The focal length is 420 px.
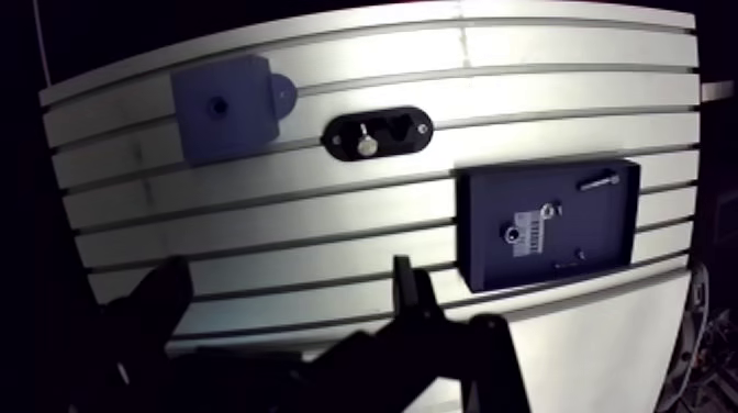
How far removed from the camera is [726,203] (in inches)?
47.66

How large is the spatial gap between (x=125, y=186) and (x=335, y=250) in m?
0.241

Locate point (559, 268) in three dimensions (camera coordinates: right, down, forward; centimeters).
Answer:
(22.5, 5.8, 44.7)

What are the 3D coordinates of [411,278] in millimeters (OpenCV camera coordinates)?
(16, 21, 147)

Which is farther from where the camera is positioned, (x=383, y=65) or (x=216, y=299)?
(x=216, y=299)

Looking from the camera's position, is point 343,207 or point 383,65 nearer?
point 383,65

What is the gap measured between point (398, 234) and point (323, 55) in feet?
0.639

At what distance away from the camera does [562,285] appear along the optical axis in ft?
1.528

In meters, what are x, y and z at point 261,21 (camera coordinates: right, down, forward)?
(-0.098, -0.188, 0.363)

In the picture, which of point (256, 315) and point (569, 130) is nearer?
point (569, 130)

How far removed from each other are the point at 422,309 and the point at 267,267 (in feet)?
1.108

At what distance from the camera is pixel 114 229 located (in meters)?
0.419

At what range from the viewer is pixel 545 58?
0.383 meters

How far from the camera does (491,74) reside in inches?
15.36

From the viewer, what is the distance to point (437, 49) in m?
0.378

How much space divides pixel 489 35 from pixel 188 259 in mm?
395

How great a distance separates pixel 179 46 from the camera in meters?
0.364

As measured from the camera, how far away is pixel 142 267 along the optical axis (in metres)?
0.435

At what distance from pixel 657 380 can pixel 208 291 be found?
0.676m

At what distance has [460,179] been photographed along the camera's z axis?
418mm

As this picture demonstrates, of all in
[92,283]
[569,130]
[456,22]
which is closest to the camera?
[456,22]

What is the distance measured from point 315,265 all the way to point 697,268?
537mm

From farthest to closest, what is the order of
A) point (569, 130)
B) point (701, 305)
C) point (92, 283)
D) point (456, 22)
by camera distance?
point (701, 305), point (92, 283), point (569, 130), point (456, 22)
